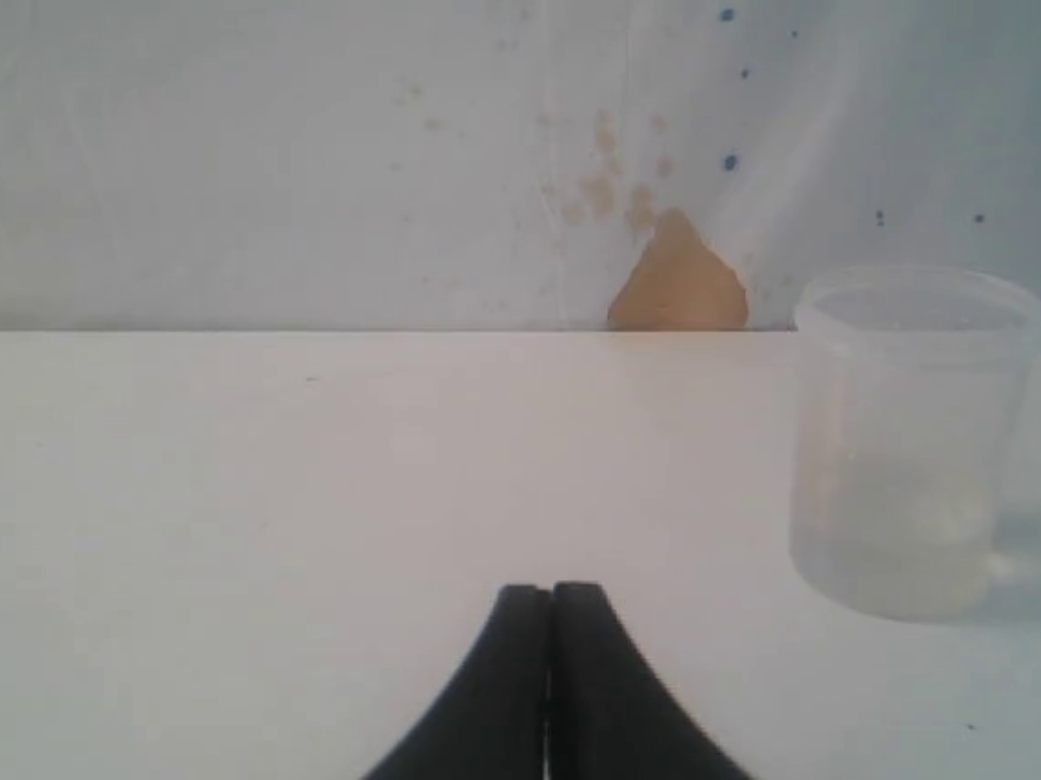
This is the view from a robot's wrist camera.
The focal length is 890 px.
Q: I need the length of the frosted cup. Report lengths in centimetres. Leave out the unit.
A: 15.8
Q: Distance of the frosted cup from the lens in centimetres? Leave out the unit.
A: 36.8
